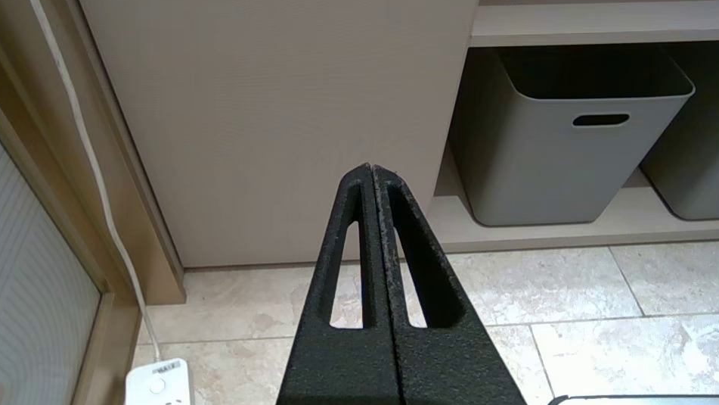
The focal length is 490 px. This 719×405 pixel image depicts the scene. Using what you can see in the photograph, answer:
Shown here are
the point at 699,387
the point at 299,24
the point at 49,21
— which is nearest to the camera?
the point at 49,21

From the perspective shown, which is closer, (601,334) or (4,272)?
(4,272)

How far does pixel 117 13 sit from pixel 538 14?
0.483 metres

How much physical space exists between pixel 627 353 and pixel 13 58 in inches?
36.68

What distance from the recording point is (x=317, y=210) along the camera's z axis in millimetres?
770

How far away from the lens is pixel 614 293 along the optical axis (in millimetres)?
884

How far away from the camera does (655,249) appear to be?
94.9cm

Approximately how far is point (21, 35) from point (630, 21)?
2.203 feet

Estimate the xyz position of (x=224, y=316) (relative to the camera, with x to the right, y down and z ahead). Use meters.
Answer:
(-0.229, 0.191, 0.817)

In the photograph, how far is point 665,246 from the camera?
955 millimetres

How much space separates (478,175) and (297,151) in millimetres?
357

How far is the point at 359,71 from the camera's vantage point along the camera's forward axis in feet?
1.897

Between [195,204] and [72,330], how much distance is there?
0.239 meters

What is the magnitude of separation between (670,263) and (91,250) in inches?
38.56

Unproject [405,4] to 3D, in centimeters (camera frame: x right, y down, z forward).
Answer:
(4.7, -20.8, 51.9)

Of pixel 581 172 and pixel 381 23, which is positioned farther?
pixel 581 172

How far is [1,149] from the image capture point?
0.481 m

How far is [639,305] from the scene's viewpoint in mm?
871

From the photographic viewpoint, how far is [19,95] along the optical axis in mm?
482

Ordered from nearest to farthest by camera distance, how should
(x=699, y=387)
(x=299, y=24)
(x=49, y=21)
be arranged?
(x=49, y=21) < (x=299, y=24) < (x=699, y=387)

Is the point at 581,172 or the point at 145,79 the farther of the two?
the point at 581,172

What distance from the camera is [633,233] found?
931 mm

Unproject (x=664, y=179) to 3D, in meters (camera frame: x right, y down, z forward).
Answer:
(0.578, -0.045, 0.963)
